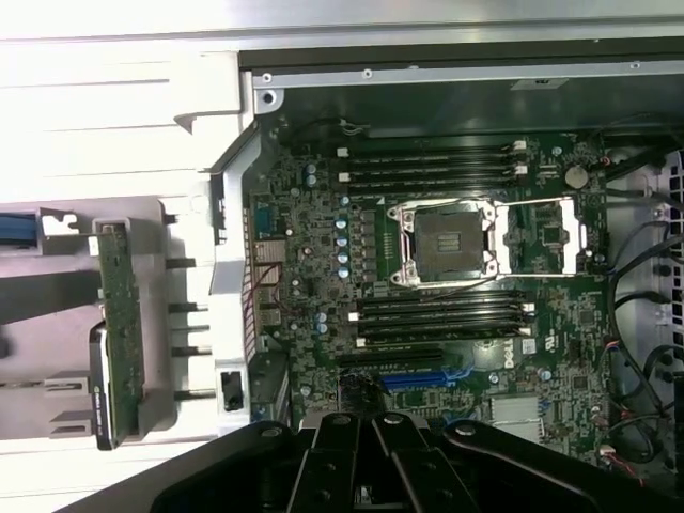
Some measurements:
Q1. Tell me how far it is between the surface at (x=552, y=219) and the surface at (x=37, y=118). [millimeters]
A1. 458 millimeters

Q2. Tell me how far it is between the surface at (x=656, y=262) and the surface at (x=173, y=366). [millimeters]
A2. 447 millimeters

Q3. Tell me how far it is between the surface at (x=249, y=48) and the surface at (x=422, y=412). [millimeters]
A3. 352 millimeters

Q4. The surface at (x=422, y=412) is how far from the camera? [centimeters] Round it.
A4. 36 centimeters

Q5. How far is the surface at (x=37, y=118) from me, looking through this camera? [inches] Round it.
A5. 14 inches

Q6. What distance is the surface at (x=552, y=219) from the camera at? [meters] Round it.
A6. 0.36 meters

